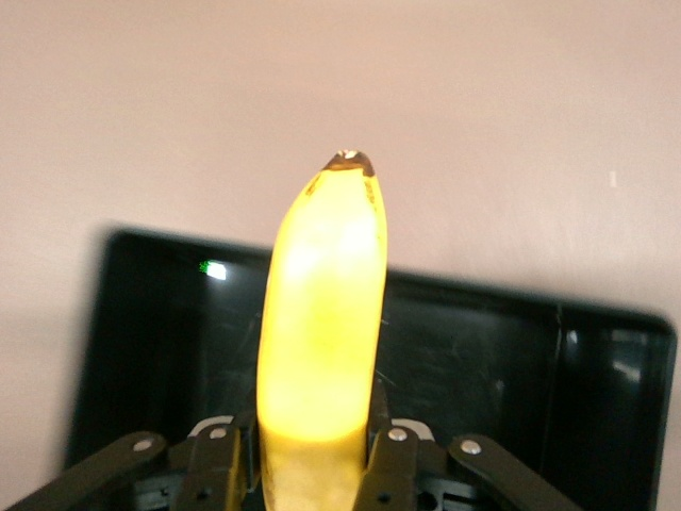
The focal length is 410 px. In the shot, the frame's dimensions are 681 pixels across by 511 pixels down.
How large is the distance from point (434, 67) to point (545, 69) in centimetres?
8.8

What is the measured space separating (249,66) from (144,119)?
0.09m

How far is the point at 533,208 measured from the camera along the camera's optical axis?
0.32m

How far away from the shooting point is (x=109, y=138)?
1.064 feet

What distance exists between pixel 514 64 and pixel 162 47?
0.920 ft

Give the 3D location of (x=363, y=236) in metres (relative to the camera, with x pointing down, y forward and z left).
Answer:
(-0.007, 0.118, -0.006)

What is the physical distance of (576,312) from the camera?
0.25m

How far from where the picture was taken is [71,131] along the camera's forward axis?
32.5 centimetres

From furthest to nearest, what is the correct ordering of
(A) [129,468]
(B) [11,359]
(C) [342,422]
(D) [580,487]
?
(B) [11,359], (D) [580,487], (C) [342,422], (A) [129,468]

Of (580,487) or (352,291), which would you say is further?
(580,487)

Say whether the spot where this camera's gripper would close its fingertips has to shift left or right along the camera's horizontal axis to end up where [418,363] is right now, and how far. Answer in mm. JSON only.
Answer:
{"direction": "right", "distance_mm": 67}

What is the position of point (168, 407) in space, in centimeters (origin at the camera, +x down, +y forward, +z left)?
(11.3, 31.4, 13.4)

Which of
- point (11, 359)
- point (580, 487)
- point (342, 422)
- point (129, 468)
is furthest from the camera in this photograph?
point (11, 359)

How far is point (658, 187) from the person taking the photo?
31.9 cm

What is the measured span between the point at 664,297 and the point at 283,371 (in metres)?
0.33

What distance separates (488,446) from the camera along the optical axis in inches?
4.32

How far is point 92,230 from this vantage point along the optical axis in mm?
322

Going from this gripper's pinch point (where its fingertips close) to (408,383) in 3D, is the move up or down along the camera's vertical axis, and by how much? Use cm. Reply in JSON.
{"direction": "down", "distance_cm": 3.1}

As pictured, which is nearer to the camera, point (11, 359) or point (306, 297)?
point (306, 297)

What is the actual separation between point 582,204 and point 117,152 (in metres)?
0.37

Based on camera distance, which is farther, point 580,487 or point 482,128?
point 482,128

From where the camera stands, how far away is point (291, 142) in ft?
1.06

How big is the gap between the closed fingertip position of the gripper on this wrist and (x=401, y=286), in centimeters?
16.0

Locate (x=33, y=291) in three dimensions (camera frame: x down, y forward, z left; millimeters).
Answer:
(24, 321, 244)

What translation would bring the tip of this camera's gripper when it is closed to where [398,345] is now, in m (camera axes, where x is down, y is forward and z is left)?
(0.002, 0.148, -0.052)

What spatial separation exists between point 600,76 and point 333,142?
0.715ft

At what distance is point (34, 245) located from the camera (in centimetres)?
32.2
